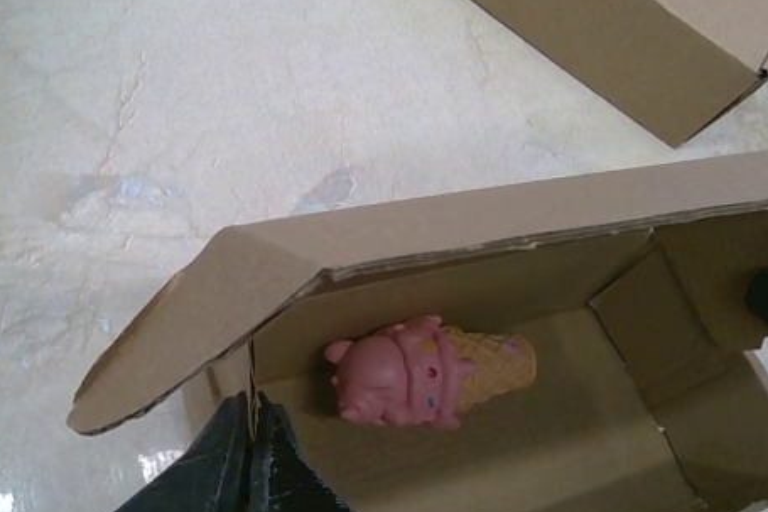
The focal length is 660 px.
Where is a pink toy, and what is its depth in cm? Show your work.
Position in the image: (419, 372)
Endpoints: (427, 422), (432, 316)
Apparent span = sqrt((432 - 427)^2 + (422 - 316)^2) = 106 px
Physical span ≈ 3.6 cm
Depth = focal length * physical span / apparent span = 660 * 3.6 / 106 = 22.4 cm
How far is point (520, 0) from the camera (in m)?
0.316
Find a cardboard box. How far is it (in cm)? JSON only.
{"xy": [670, 2], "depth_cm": 28.2}
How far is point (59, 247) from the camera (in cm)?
24.7
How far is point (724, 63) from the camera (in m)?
0.282
